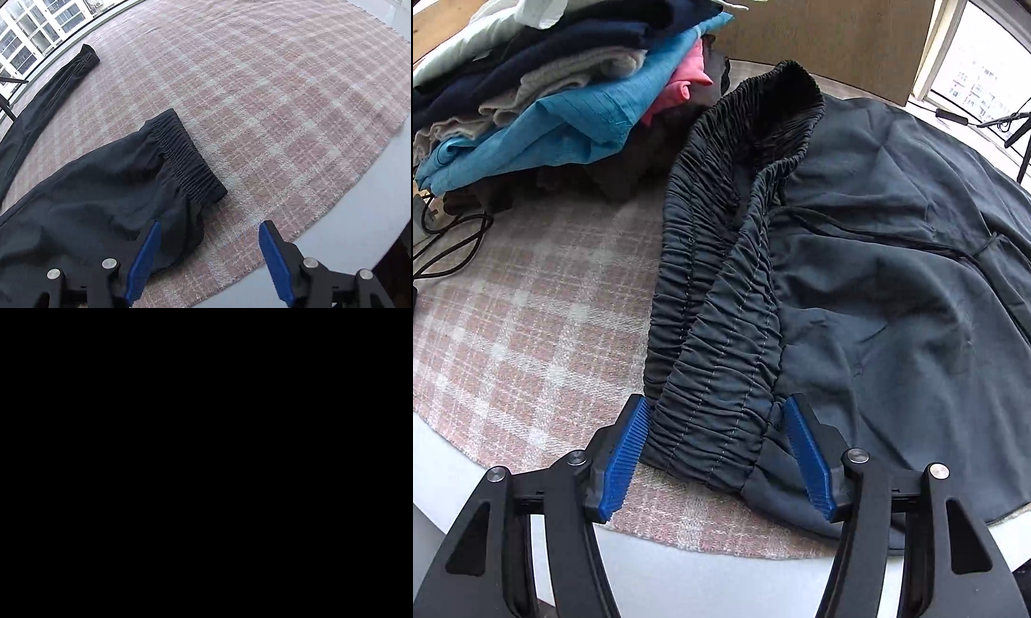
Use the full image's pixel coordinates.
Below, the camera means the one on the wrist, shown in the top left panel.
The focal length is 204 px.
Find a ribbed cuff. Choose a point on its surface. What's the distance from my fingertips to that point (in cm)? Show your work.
Where the fingertips would meet: at (209, 227), depth ≈ 12.9 cm
Ribbed cuff: at (189, 161), depth ≈ 17.6 cm
Ahead = object depth − fingertip depth = 17.6 − 12.9 = 4.7 cm
Right of the fingertips ≈ -1.8 cm
Down from the fingertips ≈ -4.5 cm
Distance = √(ahead² + right² + down²) = √(4.7² + (-1.8)² + (-4.5)²) = 6.8 cm
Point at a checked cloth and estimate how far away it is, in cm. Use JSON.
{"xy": [275, 89], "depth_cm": 20.4}
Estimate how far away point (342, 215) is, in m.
0.14
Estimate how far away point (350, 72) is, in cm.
19.5
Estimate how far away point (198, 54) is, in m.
0.25
